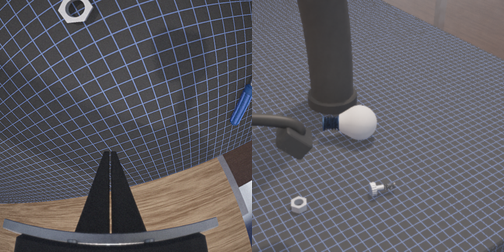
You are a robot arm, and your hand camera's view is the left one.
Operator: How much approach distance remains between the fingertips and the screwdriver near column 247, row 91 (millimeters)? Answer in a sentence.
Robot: The approach-axis offset between the TCP and the screwdriver near column 247, row 91 is 47 mm.
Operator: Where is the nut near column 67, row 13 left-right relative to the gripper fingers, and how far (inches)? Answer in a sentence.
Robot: The side offset from the fingertips to the nut near column 67, row 13 works out to 1.1 in left.
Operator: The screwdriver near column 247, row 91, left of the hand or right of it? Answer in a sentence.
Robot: The screwdriver near column 247, row 91 lies to the gripper's right.
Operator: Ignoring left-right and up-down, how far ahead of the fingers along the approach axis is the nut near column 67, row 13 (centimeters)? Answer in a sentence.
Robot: The fingertips would draw level with the nut near column 67, row 13 after a forward move of 4.4 cm.
